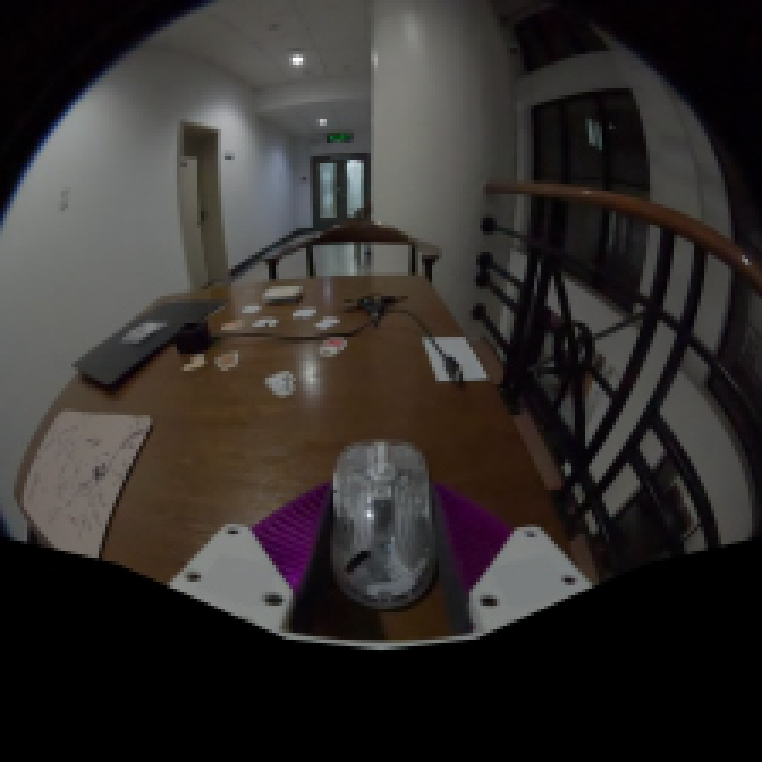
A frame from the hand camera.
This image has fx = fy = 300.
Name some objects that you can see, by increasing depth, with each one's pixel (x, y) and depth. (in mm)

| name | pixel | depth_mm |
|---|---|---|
| small sticker | [284, 386] | 312 |
| black cable | [450, 362] | 335 |
| small sticker | [222, 362] | 351 |
| small sticker | [195, 362] | 353 |
| black power adapter | [192, 338] | 366 |
| small sticker | [331, 348] | 377 |
| white paper sheet | [457, 348] | 380 |
| wooden chair | [362, 233] | 1225 |

